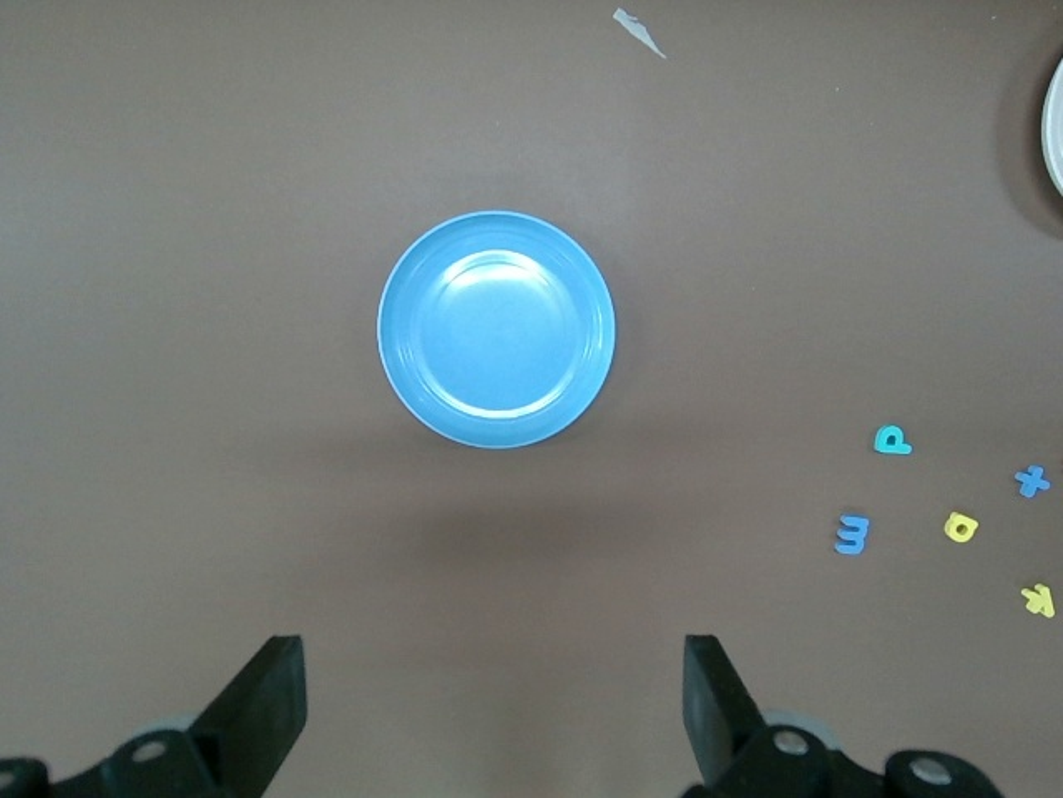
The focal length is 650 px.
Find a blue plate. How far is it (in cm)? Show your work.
Pixel: (495, 328)
Edge pixels: (495, 211), (495, 448)
Size in pixels = 448 - 211 = 237 px
Real size ~ 19.7 cm
Distance from the camera = focal length * real size / size in pixels = 650 * 19.7 / 237 = 54.0 cm
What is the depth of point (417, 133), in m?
0.530
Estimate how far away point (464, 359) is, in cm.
55.7
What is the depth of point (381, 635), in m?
0.605
